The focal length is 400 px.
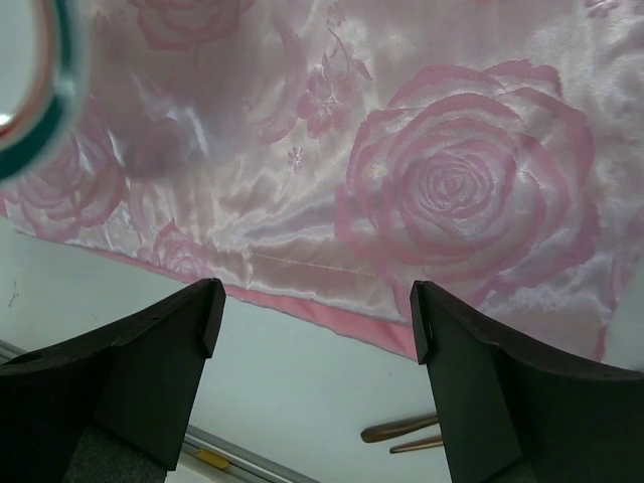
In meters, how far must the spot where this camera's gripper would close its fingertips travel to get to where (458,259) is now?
0.142

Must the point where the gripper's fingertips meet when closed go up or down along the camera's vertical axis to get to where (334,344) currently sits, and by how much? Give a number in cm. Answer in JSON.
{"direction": "down", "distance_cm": 6.6}

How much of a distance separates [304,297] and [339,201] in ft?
0.238

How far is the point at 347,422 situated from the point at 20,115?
0.307m

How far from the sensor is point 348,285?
27.6 cm

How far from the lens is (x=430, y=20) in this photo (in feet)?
0.757

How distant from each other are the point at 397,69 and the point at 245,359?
266 millimetres

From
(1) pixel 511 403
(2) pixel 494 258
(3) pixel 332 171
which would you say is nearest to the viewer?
(1) pixel 511 403

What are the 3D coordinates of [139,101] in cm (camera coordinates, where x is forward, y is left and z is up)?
(31.2, 15.3, 10.9)

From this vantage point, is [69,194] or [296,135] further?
[69,194]

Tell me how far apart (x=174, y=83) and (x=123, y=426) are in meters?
0.273

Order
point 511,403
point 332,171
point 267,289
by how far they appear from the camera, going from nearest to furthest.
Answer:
point 511,403
point 332,171
point 267,289

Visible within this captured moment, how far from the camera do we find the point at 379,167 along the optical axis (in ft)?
0.860

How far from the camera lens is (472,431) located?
9.2 cm

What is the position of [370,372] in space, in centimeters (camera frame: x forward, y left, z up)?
(31.2, -3.1, -10.6)

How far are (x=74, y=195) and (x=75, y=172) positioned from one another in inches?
0.85

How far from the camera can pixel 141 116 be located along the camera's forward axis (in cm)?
31.5

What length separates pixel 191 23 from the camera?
0.280m

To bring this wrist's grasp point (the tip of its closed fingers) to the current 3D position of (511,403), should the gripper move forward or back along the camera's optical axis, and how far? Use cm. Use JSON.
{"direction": "back", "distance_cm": 7.7}

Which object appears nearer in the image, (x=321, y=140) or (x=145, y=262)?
(x=321, y=140)

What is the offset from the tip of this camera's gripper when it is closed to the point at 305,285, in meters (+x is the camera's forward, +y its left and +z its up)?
(0.136, 0.013, -0.015)

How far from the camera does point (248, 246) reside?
0.305m

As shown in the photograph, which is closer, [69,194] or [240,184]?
[240,184]

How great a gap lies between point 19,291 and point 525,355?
52.9 cm

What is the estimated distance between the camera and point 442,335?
0.383ft

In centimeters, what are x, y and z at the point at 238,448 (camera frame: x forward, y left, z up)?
(38.3, 9.0, -20.5)

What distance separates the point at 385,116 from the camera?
252mm
